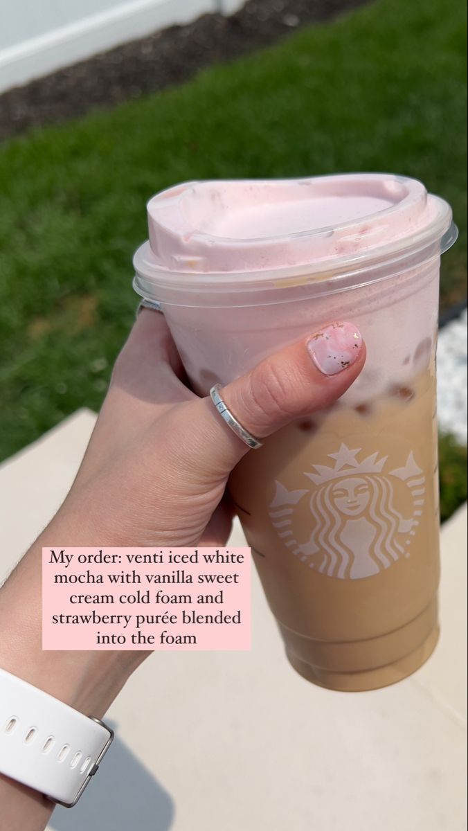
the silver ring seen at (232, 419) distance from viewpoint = 34.5 cm.
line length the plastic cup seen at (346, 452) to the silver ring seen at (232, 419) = 4.0 cm.
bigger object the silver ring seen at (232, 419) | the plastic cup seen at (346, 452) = The plastic cup.
